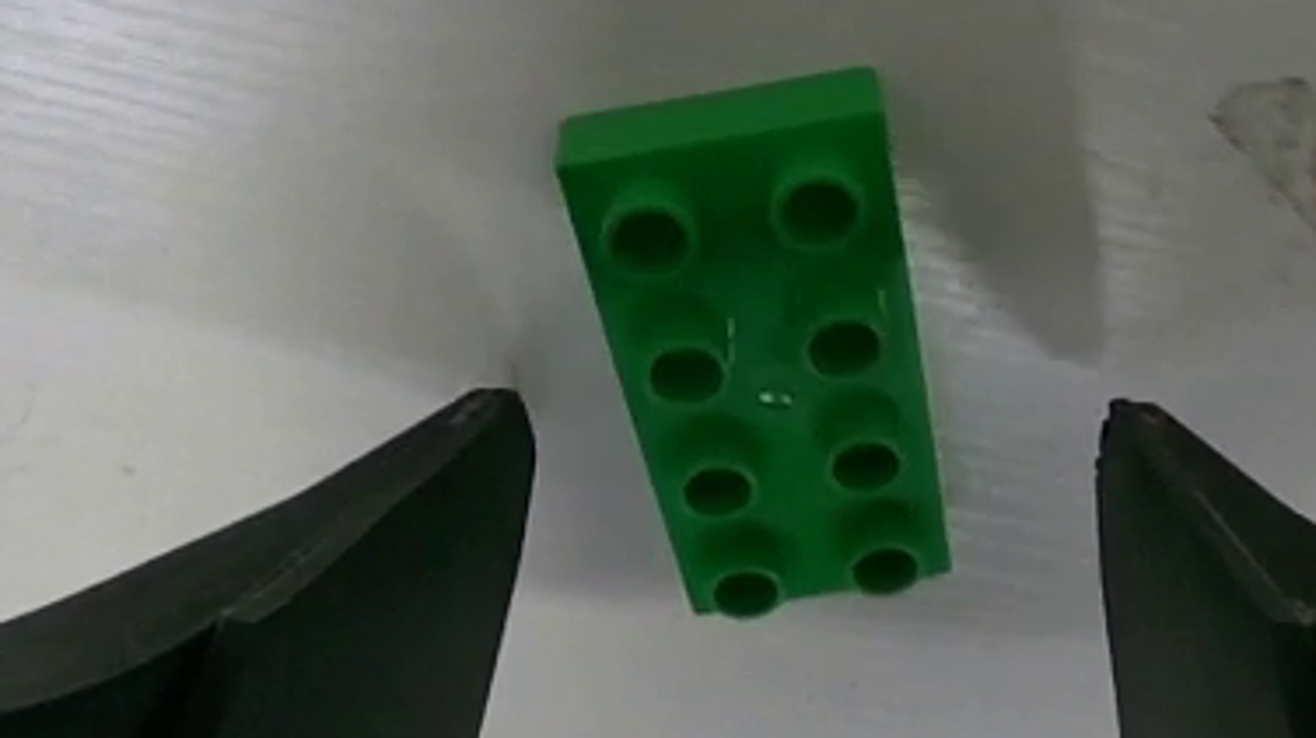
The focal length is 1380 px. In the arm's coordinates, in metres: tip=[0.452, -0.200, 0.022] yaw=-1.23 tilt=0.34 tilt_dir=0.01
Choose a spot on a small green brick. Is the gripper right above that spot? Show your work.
Small green brick: at (733, 211)
Where the gripper would land: (791, 428)
Offset right in the picture ≈ -0.005 m
Offset up in the picture ≈ 0.028 m
Picture right, in the arm's axes = (cos(yaw), sin(yaw)) = (cos(-1.23), sin(-1.23)) = (0.334, -0.942)
Picture up, in the arm's axes = (-sin(yaw), cos(yaw)) = (0.942, 0.334)
Move = offset right · picture right + offset up · picture up = -0.005 · (0.334, -0.942) + 0.028 · (0.942, 0.334) = (0.025, 0.014) m
Goal = tip + move = (0.452, -0.200) + (0.025, 0.014) = (0.477, -0.186) m
Distance to move = √(0.025² + 0.014²) = 0.029 m
Lined up (within 0.02 m)? 0.029 ≥ 0.02, so no
